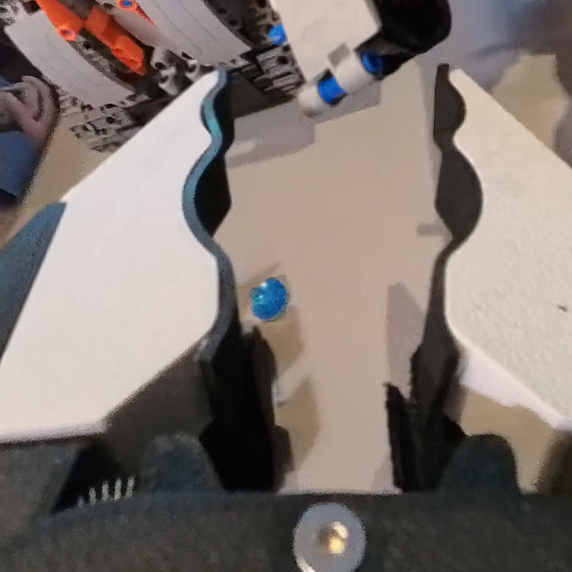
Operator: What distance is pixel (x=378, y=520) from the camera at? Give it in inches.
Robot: 2.2 inches
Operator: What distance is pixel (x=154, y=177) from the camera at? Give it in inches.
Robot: 3.8 inches
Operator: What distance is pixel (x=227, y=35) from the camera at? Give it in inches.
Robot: 8.4 inches
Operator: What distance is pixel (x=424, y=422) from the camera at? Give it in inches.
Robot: 7.6 inches
